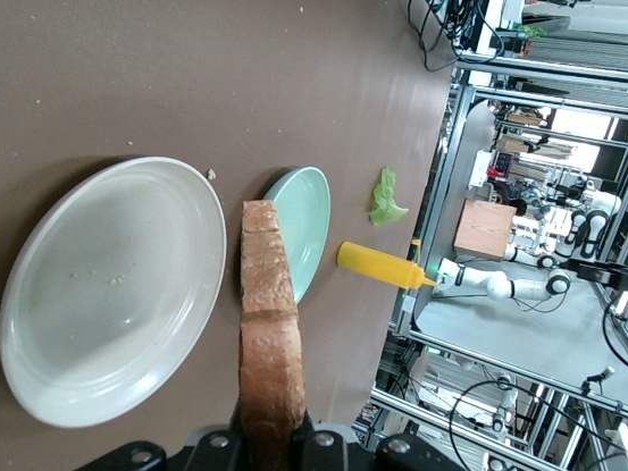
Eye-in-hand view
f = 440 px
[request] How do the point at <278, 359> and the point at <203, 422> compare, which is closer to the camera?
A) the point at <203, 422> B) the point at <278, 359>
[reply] B
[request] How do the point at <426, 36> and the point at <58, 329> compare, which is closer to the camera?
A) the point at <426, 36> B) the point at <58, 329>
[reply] B
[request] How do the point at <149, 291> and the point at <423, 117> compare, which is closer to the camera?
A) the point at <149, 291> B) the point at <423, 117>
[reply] A
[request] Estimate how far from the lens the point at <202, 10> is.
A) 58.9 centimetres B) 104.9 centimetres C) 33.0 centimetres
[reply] C
